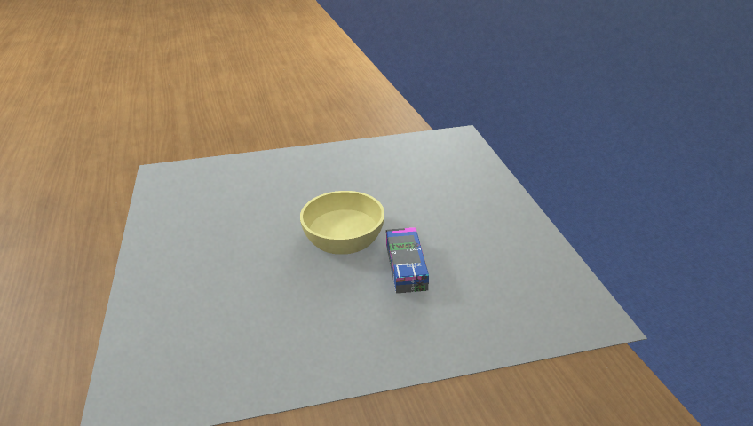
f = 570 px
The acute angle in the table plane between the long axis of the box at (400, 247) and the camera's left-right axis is 84 degrees.
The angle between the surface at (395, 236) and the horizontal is 0 degrees.
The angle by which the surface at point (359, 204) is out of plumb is 18 degrees.
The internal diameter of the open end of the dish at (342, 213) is 76 mm.
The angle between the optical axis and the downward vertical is 55 degrees.
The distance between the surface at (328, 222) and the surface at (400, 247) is 91 mm.
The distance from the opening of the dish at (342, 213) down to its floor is 18 mm.
